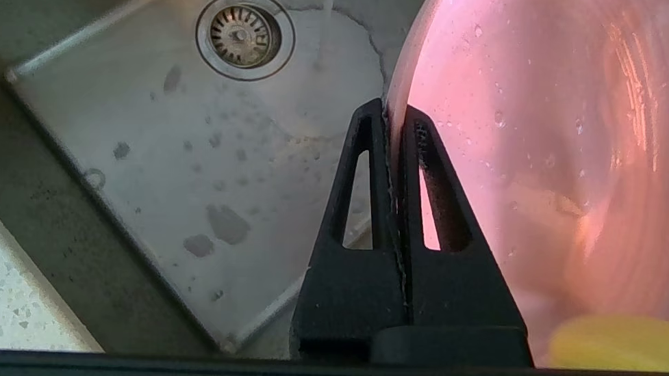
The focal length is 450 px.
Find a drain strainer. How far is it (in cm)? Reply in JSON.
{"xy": [242, 24], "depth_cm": 55.0}
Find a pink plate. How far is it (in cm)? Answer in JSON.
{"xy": [550, 63], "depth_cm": 19.5}
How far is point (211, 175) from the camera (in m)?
0.49
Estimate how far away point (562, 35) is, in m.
0.19
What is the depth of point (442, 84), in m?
0.16
